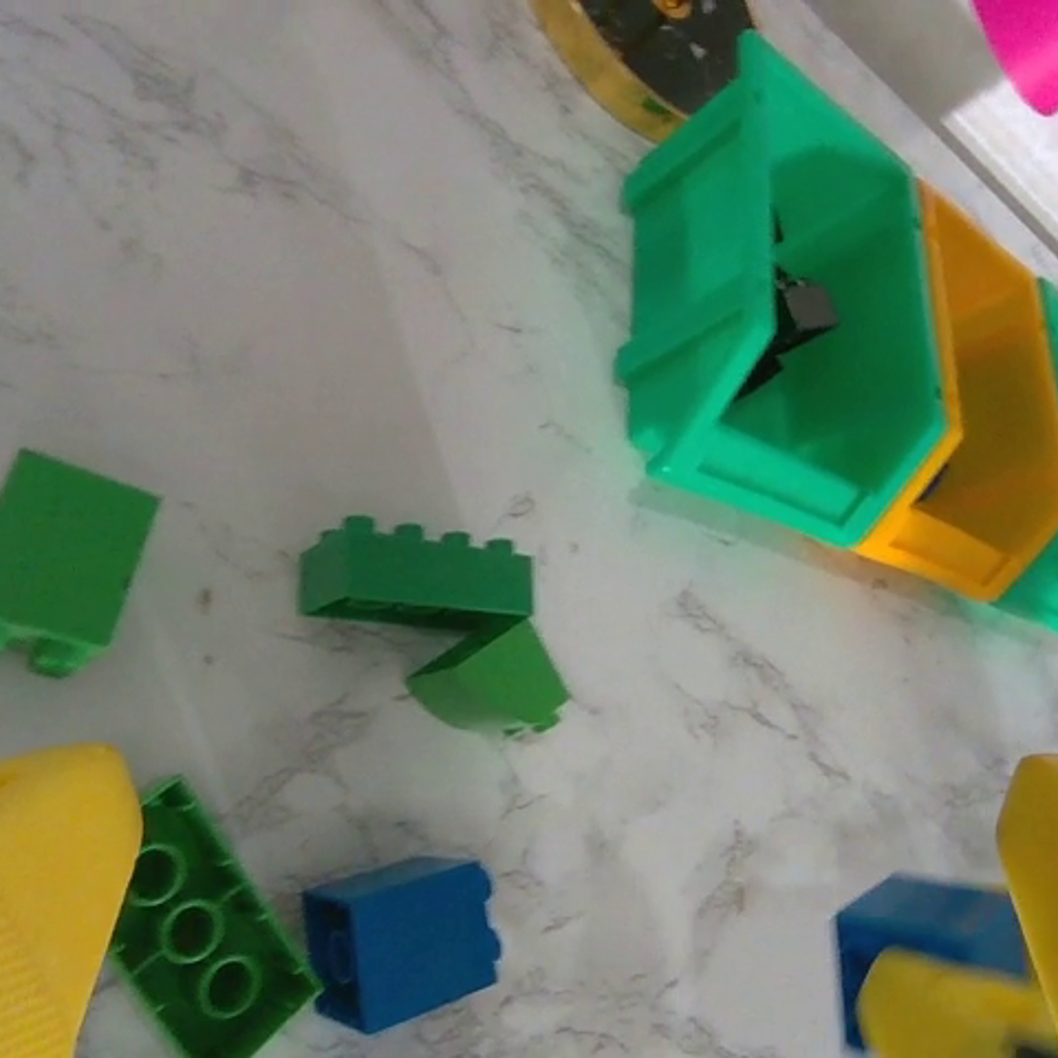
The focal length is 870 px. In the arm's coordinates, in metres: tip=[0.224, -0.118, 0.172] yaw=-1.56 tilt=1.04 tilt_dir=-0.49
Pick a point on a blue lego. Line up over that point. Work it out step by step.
Blue lego: pixel (402, 942)
Spot straight below the gripper: (185, 805)
Offset right in the picture ≈ 0.055 m
Offset up in the picture ≈ -0.032 m
Picture right, in the arm's axes = (cos(yaw), sin(yaw)) = (cos(-1.56), sin(-1.56)) = (0.011, -1.000)
Picture up, in the arm's axes = (-sin(yaw), cos(yaw)) = (1.000, 0.011)
Move = offset right * picture right + offset up * picture up = 0.055 * (0.011, -1.000) + (-0.032) * (1.000, 0.011) = (-0.031, -0.055) m
Target = tip + move = (0.224, -0.118) + (-0.031, -0.055) = (0.193, -0.173) m
Length of the move = sqrt((-0.031)^2 + (-0.055)^2) = 0.063 m
Lined up before the move (within 0.02 m)? 0.063 >= 0.02, so no
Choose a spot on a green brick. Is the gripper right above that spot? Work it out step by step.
Green brick: pixel (45, 585)
Spot straight below the gripper: (185, 805)
Offset right in the picture ≈ -0.039 m
Offset up in the picture ≈ 0.043 m
Picture right, in the arm's axes = (cos(yaw), sin(yaw)) = (cos(-1.56), sin(-1.56)) = (0.011, -1.000)
Picture up, in the arm's axes = (-sin(yaw), cos(yaw)) = (1.000, 0.011)
Move = offset right * picture right + offset up * picture up = -0.039 * (0.011, -1.000) + 0.043 * (1.000, 0.011) = (0.043, 0.039) m
Target = tip + move = (0.224, -0.118) + (0.043, 0.039) = (0.267, -0.079) m
Length of the move = sqrt(0.043^2 + 0.039^2) = 0.058 m
Lined up (within 0.02 m)? 0.058 >= 0.02, so no
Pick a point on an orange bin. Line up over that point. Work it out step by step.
Orange bin: pixel (1010, 430)
Spot straight below the gripper: (185, 805)
Offset right in the picture ≈ 0.381 m
Offset up in the picture ≈ 0.199 m
Picture right, in the arm's axes = (cos(yaw), sin(yaw)) = (cos(-1.56), sin(-1.56)) = (0.011, -1.000)
Picture up, in the arm's axes = (-sin(yaw), cos(yaw)) = (1.000, 0.011)
Move = offset right * picture right + offset up * picture up = 0.381 * (0.011, -1.000) + 0.199 * (1.000, 0.011) = (0.203, -0.379) m
Target = tip + move = (0.224, -0.118) + (0.203, -0.379) = (0.427, -0.497) m
Length of the move = sqrt(0.203^2 + (-0.379)^2) = 0.430 m
Lined up before the move (within 0.02 m)? 0.430 >= 0.02, so no
